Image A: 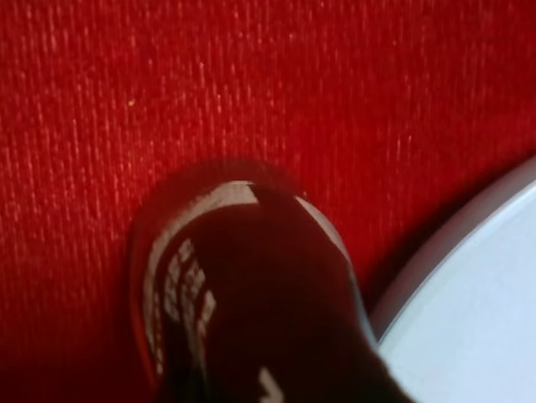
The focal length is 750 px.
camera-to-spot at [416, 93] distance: 18.5 centimeters
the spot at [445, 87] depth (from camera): 18.5 centimeters
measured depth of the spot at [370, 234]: 19.2 centimeters
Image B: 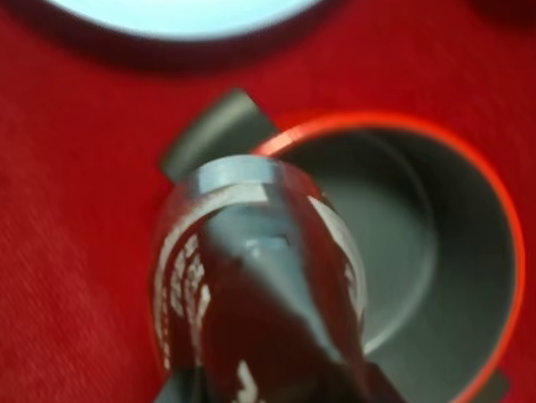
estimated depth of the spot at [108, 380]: 35.2 centimeters
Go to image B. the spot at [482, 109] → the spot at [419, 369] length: 12.9 centimeters
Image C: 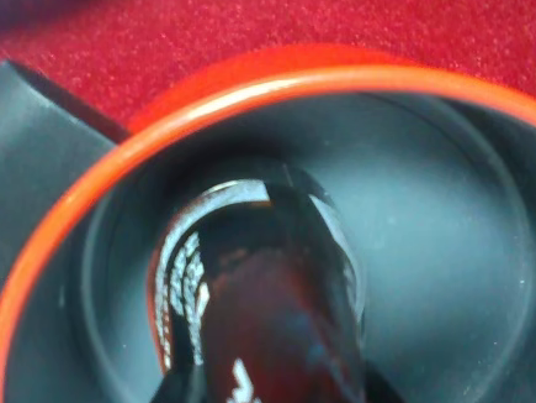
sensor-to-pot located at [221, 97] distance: 13.0 centimeters
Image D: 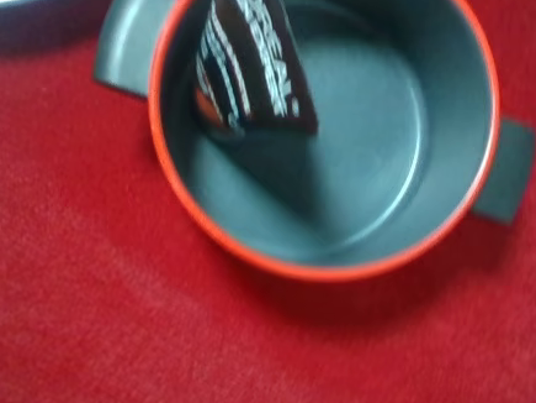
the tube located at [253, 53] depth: 27.0 centimeters
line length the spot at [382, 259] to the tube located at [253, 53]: 10.0 centimeters
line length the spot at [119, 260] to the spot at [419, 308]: 15.2 centimeters
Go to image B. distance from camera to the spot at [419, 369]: 34.6 centimeters
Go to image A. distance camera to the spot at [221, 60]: 17.4 centimeters
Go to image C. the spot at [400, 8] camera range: 19.6 centimeters
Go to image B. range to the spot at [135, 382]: 35.6 centimeters
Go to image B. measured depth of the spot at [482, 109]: 37.2 centimeters
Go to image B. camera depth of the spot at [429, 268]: 37.8 centimeters
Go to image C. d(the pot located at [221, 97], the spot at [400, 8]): 8.4 centimeters
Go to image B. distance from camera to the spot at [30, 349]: 34.0 centimeters
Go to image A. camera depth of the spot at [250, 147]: 18.1 centimeters
